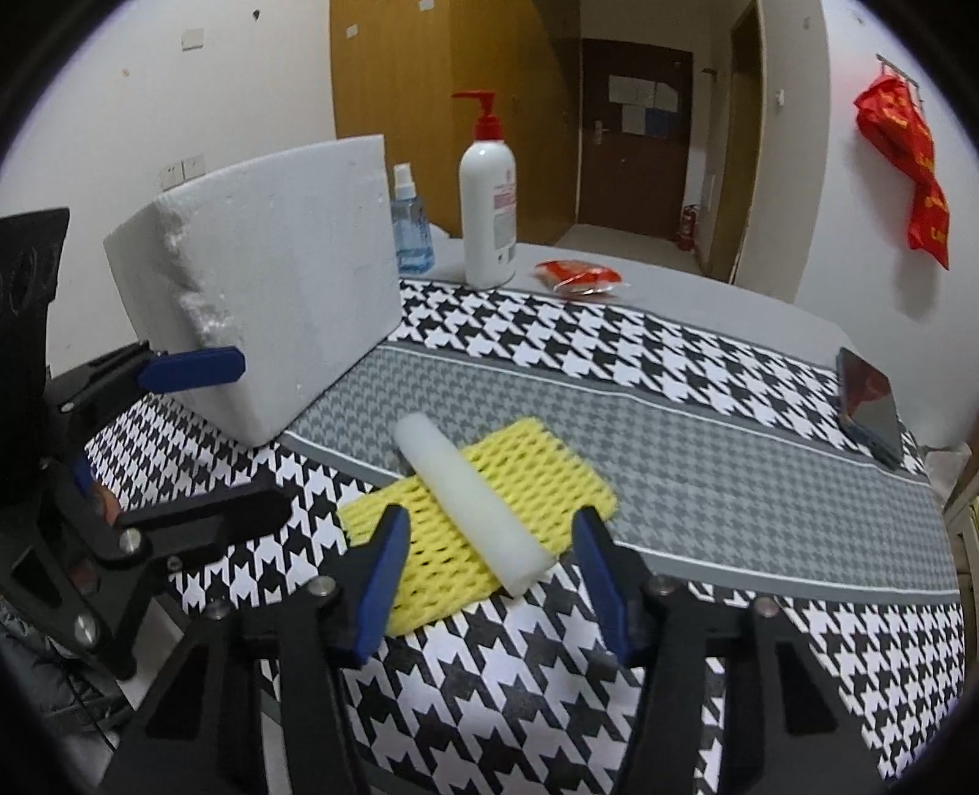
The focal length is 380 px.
Q1. Relative to the photo, should the white foam tube be pushed down or up so it arrives at the houndstooth cloth located at x=612, y=349?
A1. Up.

Q2. does moving the houndstooth cloth located at x=612, y=349 to the white foam tube mean bringing it closer to the camera or farther from the camera?
A2. Closer.

Q3. Is a finger opening of 2 inches wide enough for the white foam tube?
A3. Yes.

